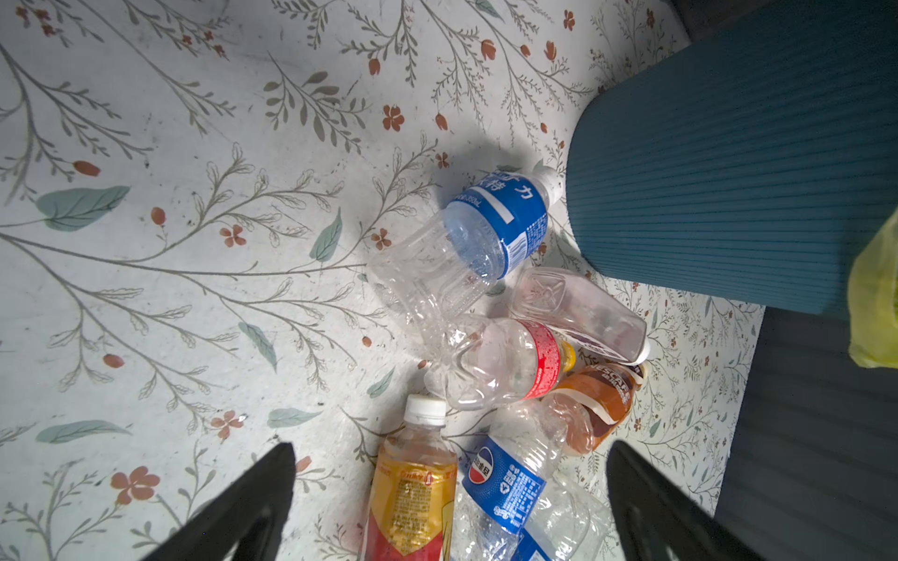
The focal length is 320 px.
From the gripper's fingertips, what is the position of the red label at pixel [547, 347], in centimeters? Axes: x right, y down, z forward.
(7.7, -0.3, 15.0)
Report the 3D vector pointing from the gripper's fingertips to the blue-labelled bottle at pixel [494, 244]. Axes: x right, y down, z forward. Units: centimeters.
(2.9, -7.3, 10.7)
